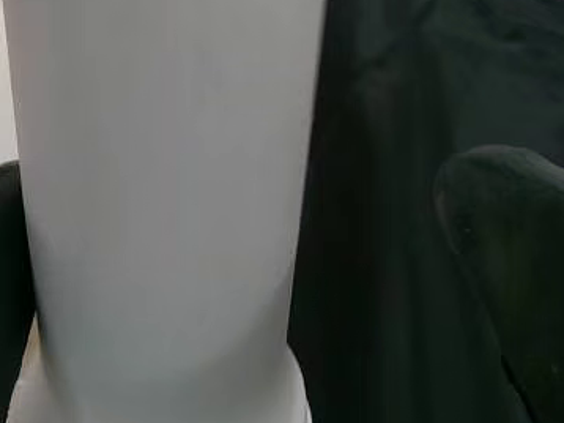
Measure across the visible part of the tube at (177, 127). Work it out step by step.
Real span ≈ 3.4 cm
Endpoints: (18, 127), (307, 127)
Span in pixels = 307 − 18 = 289 px
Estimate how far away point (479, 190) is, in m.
0.088
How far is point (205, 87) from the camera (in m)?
0.064
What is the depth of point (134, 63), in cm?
6.2
